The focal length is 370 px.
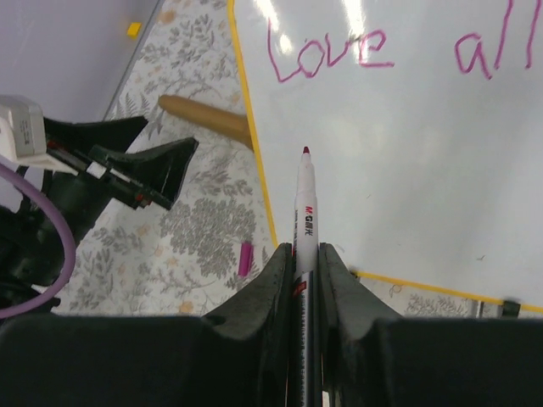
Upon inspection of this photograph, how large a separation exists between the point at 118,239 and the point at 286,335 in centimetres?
52.3

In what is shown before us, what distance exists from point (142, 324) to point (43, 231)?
378 mm

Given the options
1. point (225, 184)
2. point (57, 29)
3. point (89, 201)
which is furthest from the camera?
point (57, 29)

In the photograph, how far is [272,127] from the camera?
334mm

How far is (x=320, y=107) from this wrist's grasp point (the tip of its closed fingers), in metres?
0.184

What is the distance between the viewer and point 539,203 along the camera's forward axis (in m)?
0.254

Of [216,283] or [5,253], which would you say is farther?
[216,283]

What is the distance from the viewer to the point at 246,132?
1.533ft

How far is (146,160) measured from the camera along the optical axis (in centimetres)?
36.7

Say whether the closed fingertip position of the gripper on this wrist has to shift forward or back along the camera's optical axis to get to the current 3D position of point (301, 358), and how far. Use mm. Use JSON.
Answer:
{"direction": "back", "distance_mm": 52}

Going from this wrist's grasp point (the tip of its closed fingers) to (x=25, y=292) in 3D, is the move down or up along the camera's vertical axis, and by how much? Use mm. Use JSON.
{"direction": "down", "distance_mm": 63}

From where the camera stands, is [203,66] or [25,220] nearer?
[25,220]

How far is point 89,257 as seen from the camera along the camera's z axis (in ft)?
1.920

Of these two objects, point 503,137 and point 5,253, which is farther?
point 5,253

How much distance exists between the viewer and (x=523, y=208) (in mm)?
262

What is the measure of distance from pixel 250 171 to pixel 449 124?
0.287m

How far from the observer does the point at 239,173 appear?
0.505m

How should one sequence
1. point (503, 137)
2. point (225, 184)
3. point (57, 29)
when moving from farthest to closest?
1. point (57, 29)
2. point (225, 184)
3. point (503, 137)

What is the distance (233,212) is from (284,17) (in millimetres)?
271

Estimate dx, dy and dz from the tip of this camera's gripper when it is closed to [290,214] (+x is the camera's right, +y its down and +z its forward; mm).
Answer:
(6, -8, 232)

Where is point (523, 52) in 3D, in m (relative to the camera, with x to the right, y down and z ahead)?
(0.158, -0.095, 0.214)

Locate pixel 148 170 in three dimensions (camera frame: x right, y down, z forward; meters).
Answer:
(-0.122, -0.033, 0.382)

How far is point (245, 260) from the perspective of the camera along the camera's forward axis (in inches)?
18.05

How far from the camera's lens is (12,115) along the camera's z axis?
30.4 cm

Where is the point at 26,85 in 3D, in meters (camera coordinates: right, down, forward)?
(-0.388, -0.189, 0.624)

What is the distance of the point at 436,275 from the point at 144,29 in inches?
26.23

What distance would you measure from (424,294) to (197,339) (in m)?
0.378
